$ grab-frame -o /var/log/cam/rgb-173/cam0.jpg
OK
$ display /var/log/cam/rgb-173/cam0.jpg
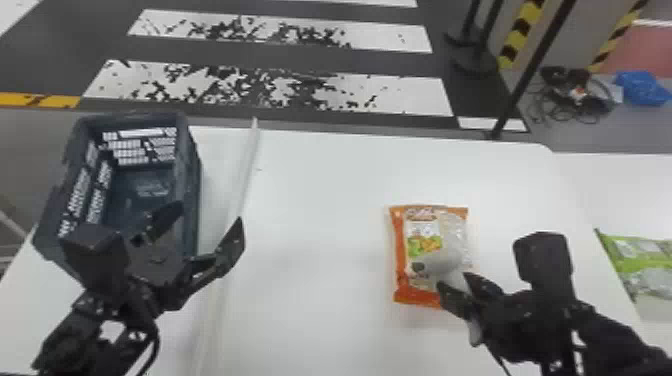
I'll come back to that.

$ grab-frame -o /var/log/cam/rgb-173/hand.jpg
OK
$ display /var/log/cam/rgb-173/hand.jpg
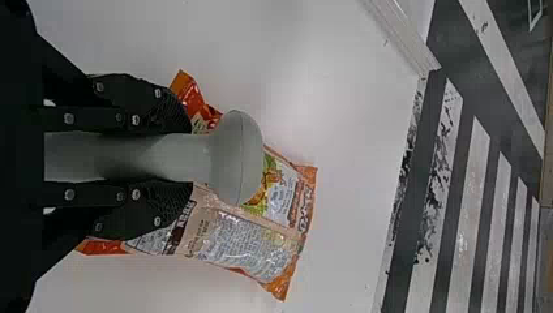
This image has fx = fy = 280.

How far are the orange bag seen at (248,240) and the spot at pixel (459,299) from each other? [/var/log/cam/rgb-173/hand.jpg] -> 3.21 meters
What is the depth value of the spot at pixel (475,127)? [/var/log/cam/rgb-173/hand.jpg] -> 2.93 meters
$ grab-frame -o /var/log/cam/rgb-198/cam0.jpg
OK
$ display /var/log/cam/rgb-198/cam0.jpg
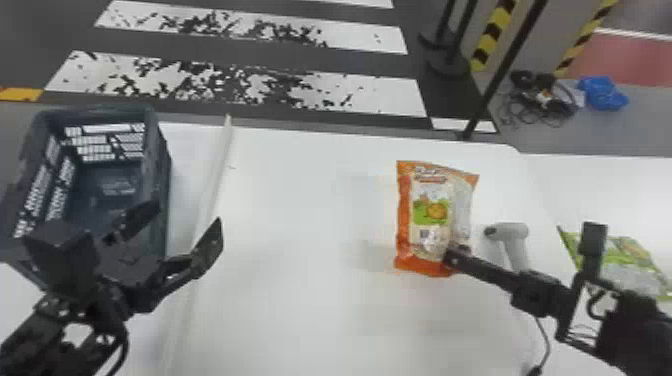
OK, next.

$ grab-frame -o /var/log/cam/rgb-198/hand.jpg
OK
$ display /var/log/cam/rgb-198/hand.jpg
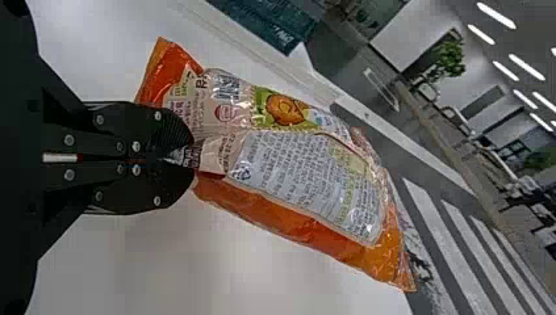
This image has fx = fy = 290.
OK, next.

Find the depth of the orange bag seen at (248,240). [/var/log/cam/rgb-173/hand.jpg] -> 0.28 meters
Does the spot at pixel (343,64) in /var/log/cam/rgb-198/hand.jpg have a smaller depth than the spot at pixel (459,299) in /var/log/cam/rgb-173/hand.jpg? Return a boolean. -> False
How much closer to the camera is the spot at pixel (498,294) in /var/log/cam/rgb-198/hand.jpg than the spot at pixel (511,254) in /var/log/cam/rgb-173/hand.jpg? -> 0.80 meters
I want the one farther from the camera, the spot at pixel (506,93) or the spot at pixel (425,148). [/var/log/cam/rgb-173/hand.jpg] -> The spot at pixel (506,93)
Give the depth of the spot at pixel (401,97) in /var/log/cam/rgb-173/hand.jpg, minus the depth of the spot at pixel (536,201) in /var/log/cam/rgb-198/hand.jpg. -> -6.08 meters
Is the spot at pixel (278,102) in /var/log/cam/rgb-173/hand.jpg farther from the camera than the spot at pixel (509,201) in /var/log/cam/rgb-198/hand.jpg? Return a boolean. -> False
